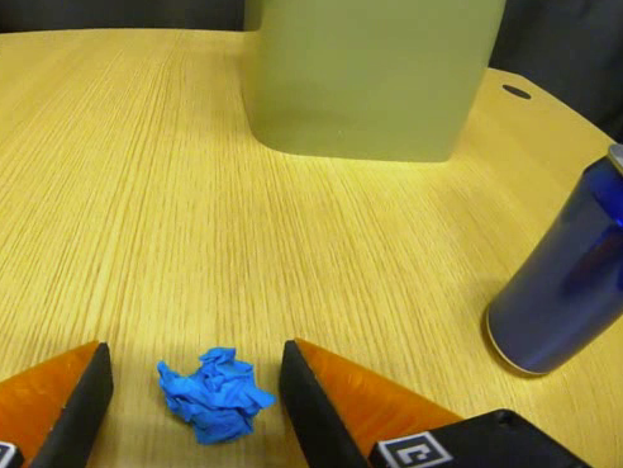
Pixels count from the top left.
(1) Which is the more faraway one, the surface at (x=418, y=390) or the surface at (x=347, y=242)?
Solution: the surface at (x=347, y=242)
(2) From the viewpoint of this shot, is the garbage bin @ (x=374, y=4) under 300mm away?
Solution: yes
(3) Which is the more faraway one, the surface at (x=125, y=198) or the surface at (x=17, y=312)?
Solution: the surface at (x=125, y=198)
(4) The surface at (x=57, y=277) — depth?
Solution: roughly 162mm
